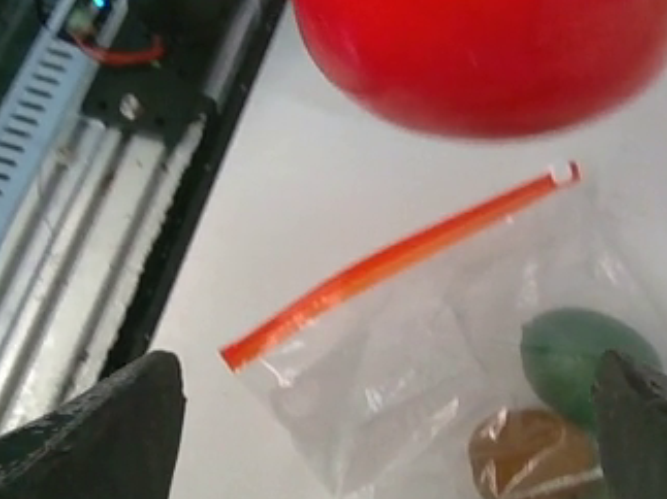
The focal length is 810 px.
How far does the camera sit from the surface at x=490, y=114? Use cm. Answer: 13.7 centimeters
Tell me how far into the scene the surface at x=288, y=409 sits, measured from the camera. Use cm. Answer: 48.2 centimeters
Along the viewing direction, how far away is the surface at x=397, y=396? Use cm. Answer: 48.5 centimeters
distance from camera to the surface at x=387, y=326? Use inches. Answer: 19.8 inches
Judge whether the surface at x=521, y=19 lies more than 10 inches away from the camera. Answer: nope
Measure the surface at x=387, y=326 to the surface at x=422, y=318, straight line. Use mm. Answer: 23 millimeters
